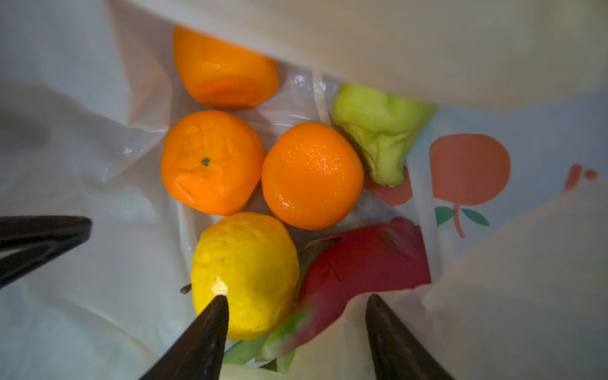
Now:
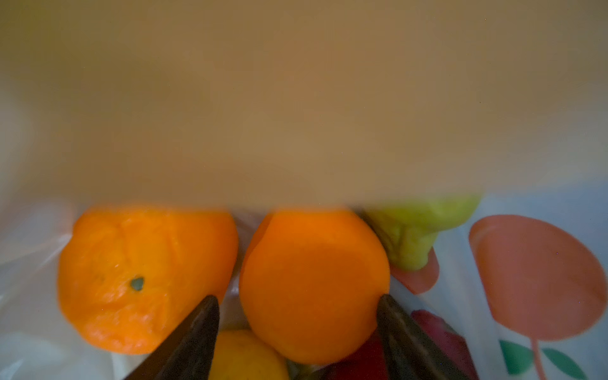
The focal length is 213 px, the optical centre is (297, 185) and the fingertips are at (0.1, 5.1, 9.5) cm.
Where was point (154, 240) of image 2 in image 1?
[217, 139]
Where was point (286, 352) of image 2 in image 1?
[288, 219]
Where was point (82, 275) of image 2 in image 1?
[176, 151]
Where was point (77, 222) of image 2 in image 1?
[176, 123]
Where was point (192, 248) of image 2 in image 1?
[237, 149]
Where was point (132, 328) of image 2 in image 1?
[199, 187]
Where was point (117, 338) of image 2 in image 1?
[189, 192]
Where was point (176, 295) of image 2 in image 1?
[226, 172]
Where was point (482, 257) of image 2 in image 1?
[435, 160]
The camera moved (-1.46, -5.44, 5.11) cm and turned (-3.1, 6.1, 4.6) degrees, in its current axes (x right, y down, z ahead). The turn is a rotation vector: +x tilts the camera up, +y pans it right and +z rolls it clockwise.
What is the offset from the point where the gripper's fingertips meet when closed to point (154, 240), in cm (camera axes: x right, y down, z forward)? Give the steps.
Match in image 1: (217, 139)
Lens distortion: small, but non-square pixels can throw off triangulation
Depth by eye ~ 8.7 cm
Right of the camera ~ -5.9 cm
Down from the camera ~ 2.1 cm
From the fingertips = (right, down, depth) - fingertips = (-5.9, 2.1, 8.7) - (0.1, 5.1, 9.5) = (-6.0, -3.0, -0.8) cm
If I closed now, would that point be between the fingertips? no
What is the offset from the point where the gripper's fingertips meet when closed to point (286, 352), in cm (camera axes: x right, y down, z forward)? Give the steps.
Match in image 1: (288, 219)
Lens distortion: small
Corrected for the turn = (288, 219) rotated by (3.1, -6.1, -4.6) degrees = (268, 209)
Shift in y = 209 - 352 = -143 px
Pixels from centre = 209 - 185 = 24 px
Depth = (focal length * move down - pixels from centre * move ahead) / shift = (213 * (-5.44) - 24 * 5.11) / (-143) = (-1158.72 - 122.64) / (-143) = -1281.36 / (-143) = 9.0 cm
Right of the camera ~ -0.5 cm
Down from the camera ~ 6.6 cm
From the fingertips = (right, down, depth) - fingertips = (-0.5, 6.6, 9.0) - (0.1, 5.1, 9.5) = (-0.6, 1.5, -0.5) cm
If I closed now, would that point be between the fingertips? maybe
